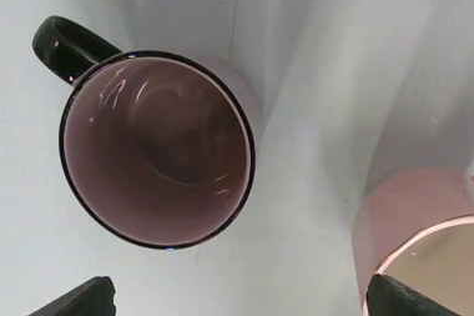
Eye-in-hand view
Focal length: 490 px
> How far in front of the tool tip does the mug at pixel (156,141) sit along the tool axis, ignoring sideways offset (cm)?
14.5 centimetres
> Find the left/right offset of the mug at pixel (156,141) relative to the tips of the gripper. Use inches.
2.0 inches to the left
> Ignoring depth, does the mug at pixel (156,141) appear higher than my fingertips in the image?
yes
